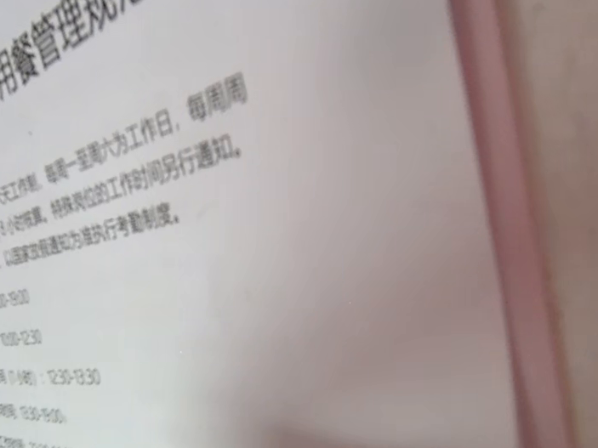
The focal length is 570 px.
Kindly provide the distance between the spot at pixel [501, 252] and the spot at pixel [577, 224]. In cm, please. Just the number.
=> 0.9
Not the pixel distance, the real one: how far is the spot at pixel [76, 24] from the spot at pixel [30, 0]? In cm, please. Just the number.
=> 1.6
So how far away from us is the spot at pixel [207, 138] in this picture? In cm, please. Just the number.
=> 9.6
